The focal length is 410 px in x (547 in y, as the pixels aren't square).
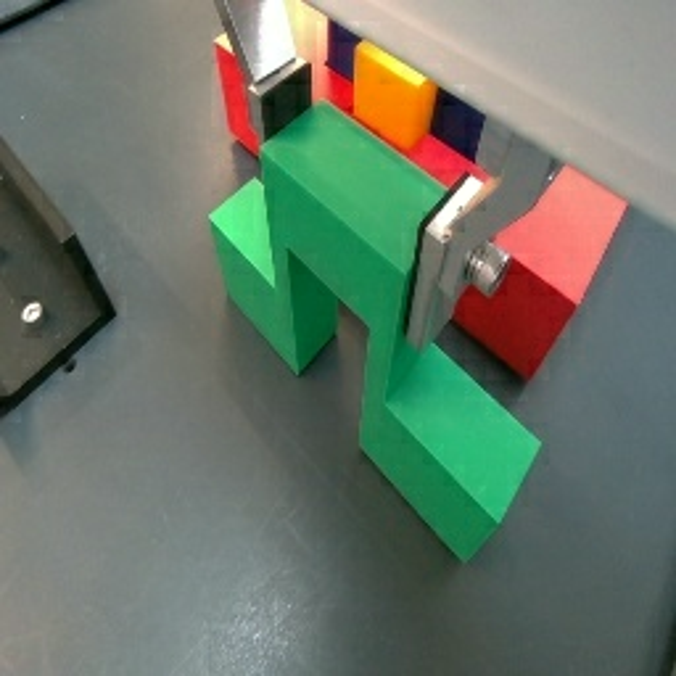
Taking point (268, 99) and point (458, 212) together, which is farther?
point (268, 99)

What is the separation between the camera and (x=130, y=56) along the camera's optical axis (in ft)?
1.10

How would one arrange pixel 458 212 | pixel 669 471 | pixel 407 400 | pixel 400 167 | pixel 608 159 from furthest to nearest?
1. pixel 669 471
2. pixel 407 400
3. pixel 400 167
4. pixel 458 212
5. pixel 608 159

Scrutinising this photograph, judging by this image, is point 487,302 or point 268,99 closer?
point 268,99

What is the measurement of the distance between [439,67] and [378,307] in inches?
2.62

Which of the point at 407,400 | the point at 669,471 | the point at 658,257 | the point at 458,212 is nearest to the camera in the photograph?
the point at 458,212

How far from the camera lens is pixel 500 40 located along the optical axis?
0.214 feet

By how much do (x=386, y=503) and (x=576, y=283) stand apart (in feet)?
0.36

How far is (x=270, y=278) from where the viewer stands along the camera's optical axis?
19.1 cm

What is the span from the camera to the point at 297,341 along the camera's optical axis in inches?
7.97

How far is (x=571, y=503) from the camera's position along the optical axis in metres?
0.19

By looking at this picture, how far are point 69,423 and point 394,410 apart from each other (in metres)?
0.16

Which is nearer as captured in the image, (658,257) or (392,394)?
(392,394)

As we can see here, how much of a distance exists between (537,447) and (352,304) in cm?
8.1

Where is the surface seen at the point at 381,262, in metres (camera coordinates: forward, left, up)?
(0.121, -0.015, 0.017)

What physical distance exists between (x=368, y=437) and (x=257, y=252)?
8.4cm

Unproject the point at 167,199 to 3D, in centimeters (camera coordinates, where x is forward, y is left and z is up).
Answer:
(26.8, 10.6, 6.8)

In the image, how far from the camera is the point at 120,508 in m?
0.18

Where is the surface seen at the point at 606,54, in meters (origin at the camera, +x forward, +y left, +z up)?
(0.056, -0.038, 0.029)

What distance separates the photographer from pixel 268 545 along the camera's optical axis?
180mm

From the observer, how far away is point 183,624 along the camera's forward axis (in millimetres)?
166

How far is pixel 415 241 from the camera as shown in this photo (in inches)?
4.80

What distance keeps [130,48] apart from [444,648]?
0.39 meters
